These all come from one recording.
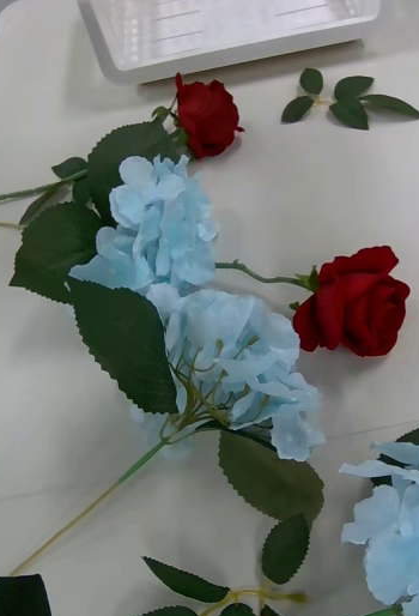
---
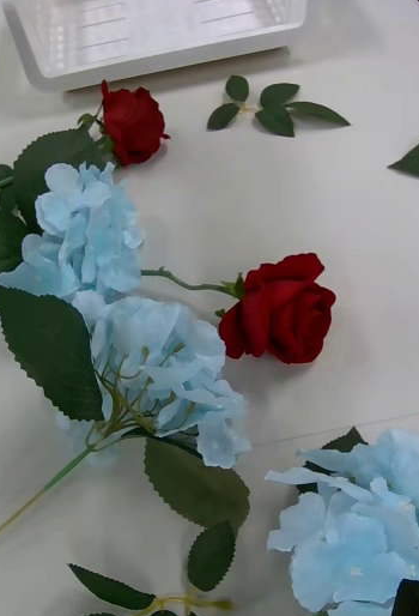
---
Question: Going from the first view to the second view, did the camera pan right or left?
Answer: right

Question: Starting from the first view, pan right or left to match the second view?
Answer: right

